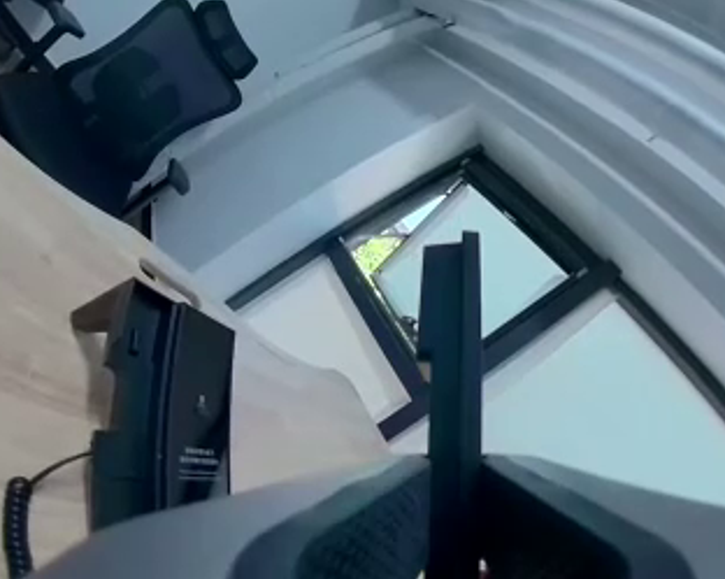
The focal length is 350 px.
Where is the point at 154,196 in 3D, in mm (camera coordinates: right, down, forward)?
(-653, -280, 1047)

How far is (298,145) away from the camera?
1.652 meters

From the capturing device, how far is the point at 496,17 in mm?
1165

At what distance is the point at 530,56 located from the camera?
1.098 metres

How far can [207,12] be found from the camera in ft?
3.728

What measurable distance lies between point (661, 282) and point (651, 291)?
86mm

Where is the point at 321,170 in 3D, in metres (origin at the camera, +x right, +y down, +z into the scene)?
(-0.184, -0.505, 1.490)

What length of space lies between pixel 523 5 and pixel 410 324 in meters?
1.529

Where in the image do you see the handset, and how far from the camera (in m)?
(131, 396), 0.224 m

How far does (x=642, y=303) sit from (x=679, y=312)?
164 millimetres

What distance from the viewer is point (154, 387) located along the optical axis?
24.3 cm

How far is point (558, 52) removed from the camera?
978mm

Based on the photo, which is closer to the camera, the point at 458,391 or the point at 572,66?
the point at 458,391

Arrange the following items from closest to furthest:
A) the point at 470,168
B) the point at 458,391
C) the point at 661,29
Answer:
the point at 458,391
the point at 661,29
the point at 470,168

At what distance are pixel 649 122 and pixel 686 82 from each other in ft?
0.554

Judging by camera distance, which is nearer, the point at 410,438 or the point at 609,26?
the point at 609,26

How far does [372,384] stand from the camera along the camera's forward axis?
51.50 inches

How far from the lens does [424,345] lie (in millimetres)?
109
